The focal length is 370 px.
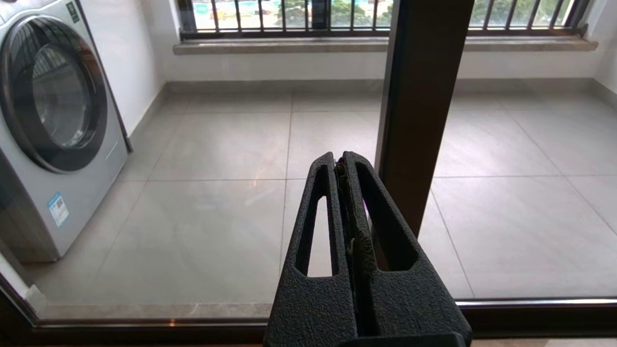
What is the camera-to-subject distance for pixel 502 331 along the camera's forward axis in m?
0.958

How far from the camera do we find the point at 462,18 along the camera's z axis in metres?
0.457

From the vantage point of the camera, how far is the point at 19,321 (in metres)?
1.004

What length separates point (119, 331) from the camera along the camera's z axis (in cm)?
101.0

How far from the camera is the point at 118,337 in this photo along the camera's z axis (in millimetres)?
1015

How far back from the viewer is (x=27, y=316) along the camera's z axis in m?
1.035

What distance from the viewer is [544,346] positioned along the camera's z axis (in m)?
0.957

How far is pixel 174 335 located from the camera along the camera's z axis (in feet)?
3.199

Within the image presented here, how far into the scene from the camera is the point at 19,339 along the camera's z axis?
1014mm
